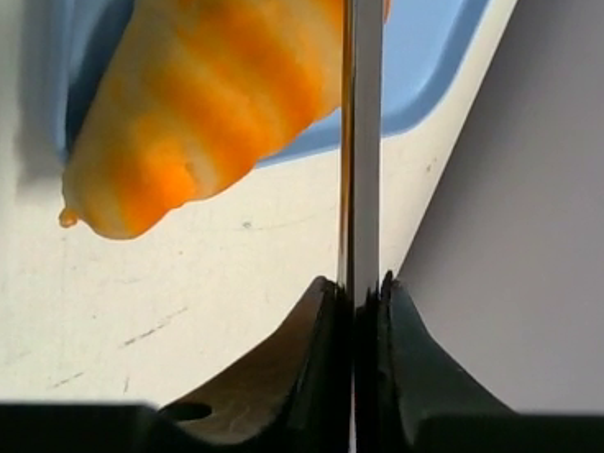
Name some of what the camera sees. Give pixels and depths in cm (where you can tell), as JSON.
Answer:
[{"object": "croissant", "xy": [227, 64], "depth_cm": 18.1}, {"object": "metal fork", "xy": [363, 61]}]

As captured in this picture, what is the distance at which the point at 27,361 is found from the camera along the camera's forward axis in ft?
0.87

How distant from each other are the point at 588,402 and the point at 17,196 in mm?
374

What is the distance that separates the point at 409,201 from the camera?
42.9cm

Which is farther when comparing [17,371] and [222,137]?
[17,371]

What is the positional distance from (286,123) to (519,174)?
27.4cm

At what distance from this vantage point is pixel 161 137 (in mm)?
186

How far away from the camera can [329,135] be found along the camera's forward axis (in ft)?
0.97

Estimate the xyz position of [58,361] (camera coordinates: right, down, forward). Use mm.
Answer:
(-98, 55, 276)

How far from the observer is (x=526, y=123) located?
416 mm

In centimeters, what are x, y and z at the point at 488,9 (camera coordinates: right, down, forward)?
(9.7, -11.4, 32.4)

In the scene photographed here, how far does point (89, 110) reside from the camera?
198 mm

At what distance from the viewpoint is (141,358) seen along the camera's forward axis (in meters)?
0.32

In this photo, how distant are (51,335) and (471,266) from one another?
301mm

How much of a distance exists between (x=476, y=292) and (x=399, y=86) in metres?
0.20

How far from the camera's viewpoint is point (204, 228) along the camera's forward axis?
291mm

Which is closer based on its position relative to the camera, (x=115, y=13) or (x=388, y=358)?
(x=388, y=358)

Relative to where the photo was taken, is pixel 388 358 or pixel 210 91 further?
pixel 210 91
